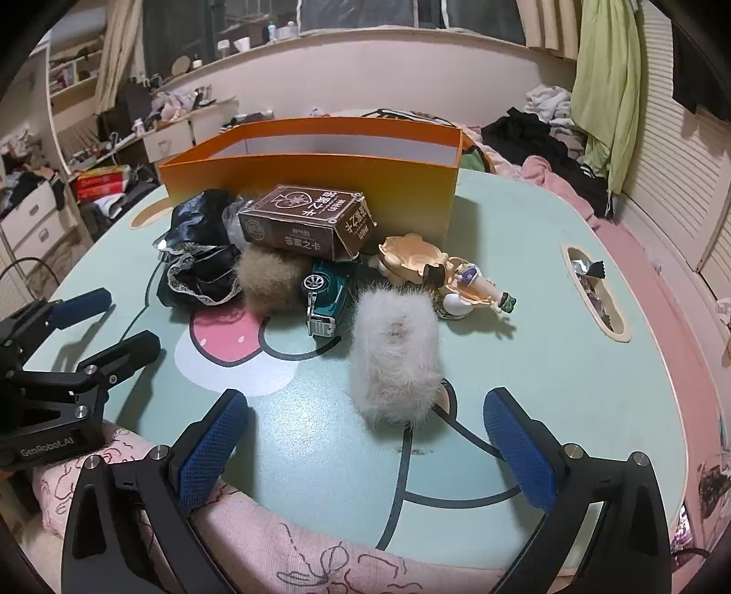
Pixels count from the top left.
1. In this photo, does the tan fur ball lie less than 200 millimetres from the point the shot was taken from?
Yes.
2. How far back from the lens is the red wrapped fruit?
I don't see any red wrapped fruit in this image.
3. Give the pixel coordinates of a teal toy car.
(325, 293)
